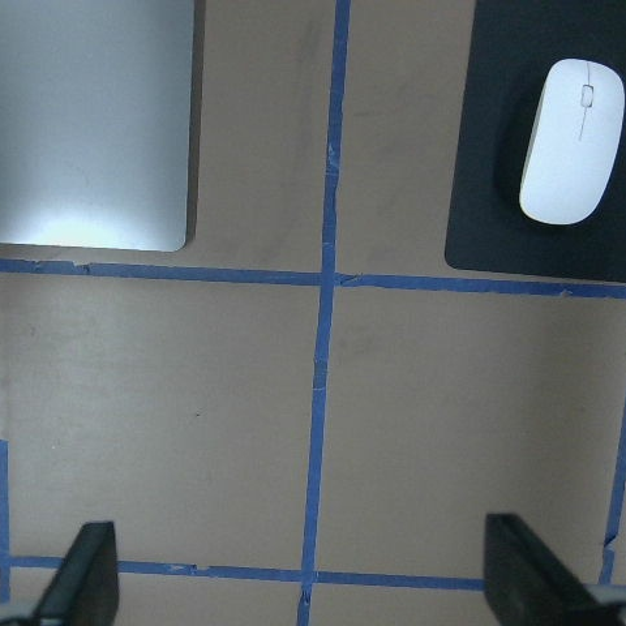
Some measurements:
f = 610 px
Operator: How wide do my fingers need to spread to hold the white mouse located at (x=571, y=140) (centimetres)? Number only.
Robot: 6.1
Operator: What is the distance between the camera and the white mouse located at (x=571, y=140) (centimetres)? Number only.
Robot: 41.2
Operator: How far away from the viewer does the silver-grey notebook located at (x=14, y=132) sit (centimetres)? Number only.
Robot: 43.5
